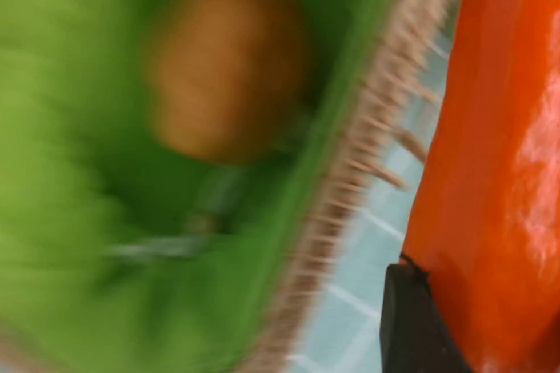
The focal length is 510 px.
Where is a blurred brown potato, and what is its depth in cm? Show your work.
Location: (225, 64)
Endpoints: (159, 36), (303, 88)
Span in pixels = √((303 - 159)² + (88 - 36)²) = 153 px
Physical span ≈ 7.1 cm
Depth = focal length · physical span / span in pixels = 510 · 7.1 / 153 = 23.7 cm
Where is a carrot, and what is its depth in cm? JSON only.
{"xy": [503, 151], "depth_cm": 10.3}
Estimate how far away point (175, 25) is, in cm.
23.2
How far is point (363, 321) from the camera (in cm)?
30.6
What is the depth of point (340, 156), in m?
0.171
